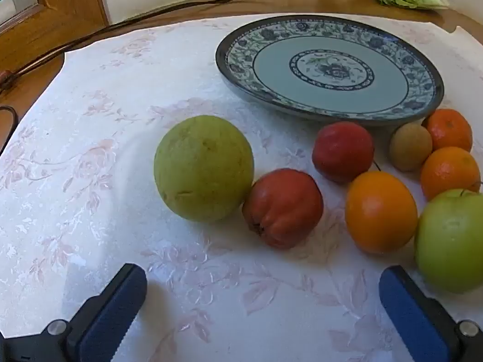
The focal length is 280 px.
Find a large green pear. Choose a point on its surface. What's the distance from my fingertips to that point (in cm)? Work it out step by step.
Where the fingertips would meet: at (263, 262), depth ≈ 13.1 cm
Large green pear: at (204, 168), depth ≈ 10.2 cm
Ahead = object depth - fingertip depth = 10.2 - 13.1 = -2.9 cm
Right of the fingertips ≈ -2.2 cm
Down from the fingertips ≈ -4.2 cm
Straight-line distance = √(ahead² + right² + down²) = √((-2.9)² + (-2.2)² + (-4.2)²) = 5.6 cm
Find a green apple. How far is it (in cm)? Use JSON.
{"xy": [460, 240], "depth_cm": 8.4}
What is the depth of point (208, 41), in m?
0.259
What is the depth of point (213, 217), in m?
0.113
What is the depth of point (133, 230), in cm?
12.6
